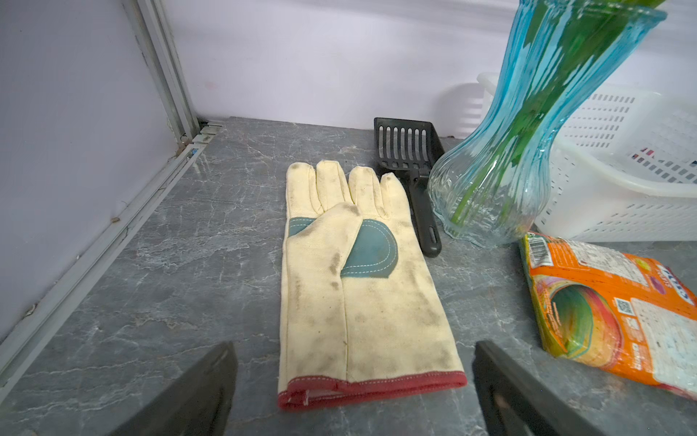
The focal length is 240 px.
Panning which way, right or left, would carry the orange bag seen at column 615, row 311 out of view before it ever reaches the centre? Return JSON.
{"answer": "left"}

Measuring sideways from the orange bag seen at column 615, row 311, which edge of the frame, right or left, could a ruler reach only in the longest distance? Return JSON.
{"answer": "left"}

